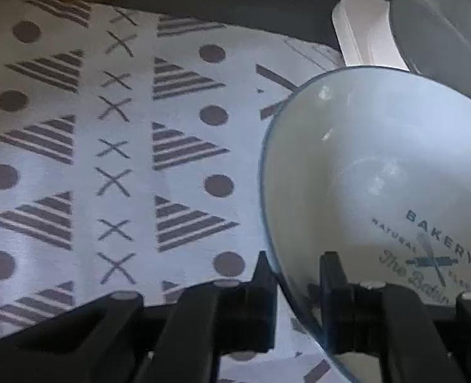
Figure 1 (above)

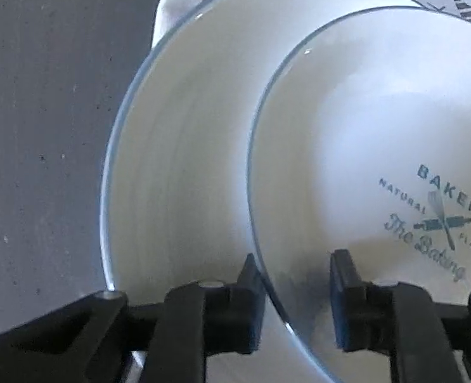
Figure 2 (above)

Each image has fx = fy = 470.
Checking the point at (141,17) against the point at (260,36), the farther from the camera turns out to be the point at (141,17).
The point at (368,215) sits 6.9 inches from the camera.
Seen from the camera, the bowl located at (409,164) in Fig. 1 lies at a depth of 8.1 inches.
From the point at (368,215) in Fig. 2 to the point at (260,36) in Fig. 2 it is 3.1 inches.
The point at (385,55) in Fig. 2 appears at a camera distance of 6.9 inches.
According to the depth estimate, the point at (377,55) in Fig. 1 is 12.8 inches from the camera.
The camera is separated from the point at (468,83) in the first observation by 10.7 inches.
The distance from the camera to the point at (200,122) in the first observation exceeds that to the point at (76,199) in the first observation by 1.8 inches.
